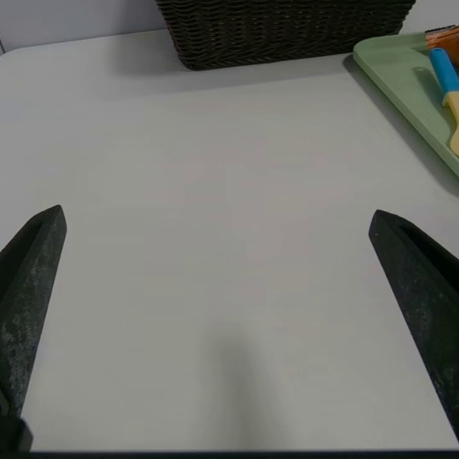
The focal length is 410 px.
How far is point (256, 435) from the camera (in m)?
0.169
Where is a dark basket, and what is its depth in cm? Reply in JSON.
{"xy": [228, 32], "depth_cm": 40.9}
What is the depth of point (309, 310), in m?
0.210
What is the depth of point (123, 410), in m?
0.183
